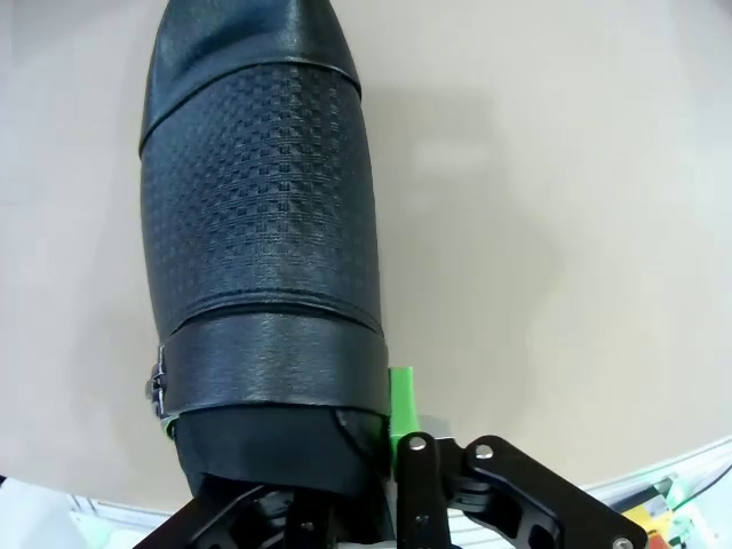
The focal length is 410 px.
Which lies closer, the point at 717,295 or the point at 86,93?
the point at 86,93

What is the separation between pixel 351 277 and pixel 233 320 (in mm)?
33

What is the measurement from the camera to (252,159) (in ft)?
0.341

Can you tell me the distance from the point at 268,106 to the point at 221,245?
4.0cm

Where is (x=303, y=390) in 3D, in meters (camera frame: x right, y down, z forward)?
(-0.016, 0.026, 0.095)

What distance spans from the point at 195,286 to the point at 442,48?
0.130m

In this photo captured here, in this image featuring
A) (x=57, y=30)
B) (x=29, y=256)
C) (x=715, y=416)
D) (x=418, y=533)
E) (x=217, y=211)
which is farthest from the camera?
(x=715, y=416)

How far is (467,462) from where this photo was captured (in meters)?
0.098

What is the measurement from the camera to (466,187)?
0.550 feet

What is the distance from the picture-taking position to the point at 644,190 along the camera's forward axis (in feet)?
0.553

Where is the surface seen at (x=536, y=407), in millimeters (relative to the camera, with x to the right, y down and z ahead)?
(88, 68, 203)

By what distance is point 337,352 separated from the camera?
10.1 centimetres

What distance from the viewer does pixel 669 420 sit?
0.700 feet

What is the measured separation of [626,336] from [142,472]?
0.968ft

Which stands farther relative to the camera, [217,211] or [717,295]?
[717,295]

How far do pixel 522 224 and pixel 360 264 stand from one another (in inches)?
3.68

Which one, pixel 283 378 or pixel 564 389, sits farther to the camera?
pixel 564 389

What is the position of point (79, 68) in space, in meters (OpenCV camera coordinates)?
(-0.138, -0.101, 0.143)

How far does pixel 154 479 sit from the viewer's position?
216 millimetres

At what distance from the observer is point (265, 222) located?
0.335 feet

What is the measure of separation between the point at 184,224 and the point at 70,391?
0.175 metres

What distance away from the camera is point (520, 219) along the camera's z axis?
17.2cm

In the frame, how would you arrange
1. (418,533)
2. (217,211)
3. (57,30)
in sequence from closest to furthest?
1. (418,533)
2. (217,211)
3. (57,30)
